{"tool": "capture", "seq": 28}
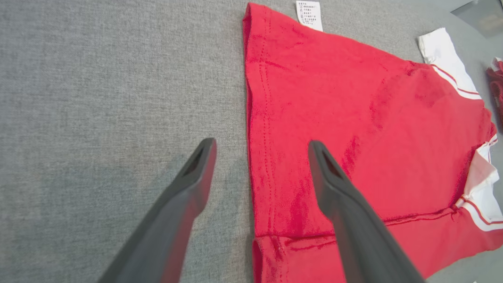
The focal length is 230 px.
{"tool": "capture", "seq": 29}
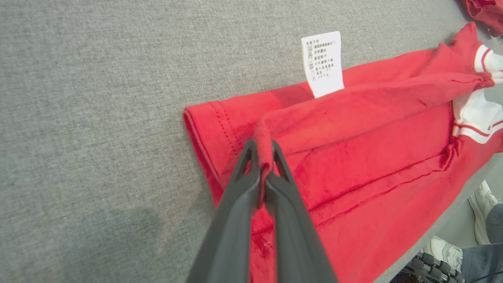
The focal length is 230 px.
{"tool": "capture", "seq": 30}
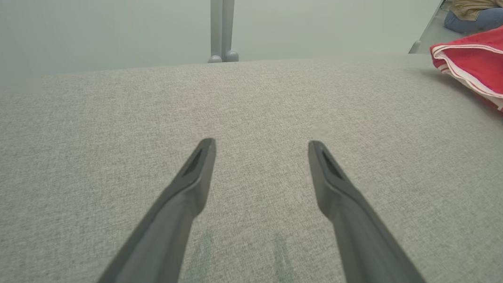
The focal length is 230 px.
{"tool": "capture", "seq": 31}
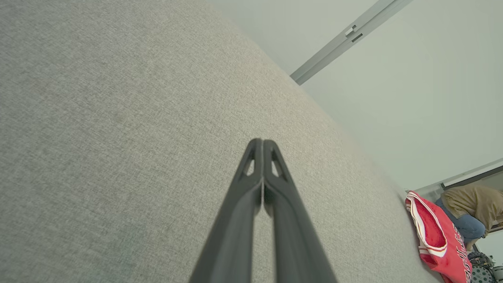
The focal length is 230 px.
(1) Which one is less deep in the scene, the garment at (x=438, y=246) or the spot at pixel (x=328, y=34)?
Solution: The garment at (x=438, y=246), by the look of it.
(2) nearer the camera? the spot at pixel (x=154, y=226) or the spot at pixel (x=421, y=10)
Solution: Going with the spot at pixel (x=154, y=226).
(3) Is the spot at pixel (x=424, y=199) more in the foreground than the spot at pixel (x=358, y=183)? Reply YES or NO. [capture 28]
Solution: NO.
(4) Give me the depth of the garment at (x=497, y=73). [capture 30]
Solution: Approximately 32.9 centimetres.
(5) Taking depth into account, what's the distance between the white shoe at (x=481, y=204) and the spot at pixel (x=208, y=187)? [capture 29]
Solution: Looks like 99.3 centimetres.
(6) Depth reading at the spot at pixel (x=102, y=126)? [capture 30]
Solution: 20.1 centimetres from the camera.
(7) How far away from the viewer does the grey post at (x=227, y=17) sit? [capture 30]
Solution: It's roughly 56.6 centimetres from the lens.
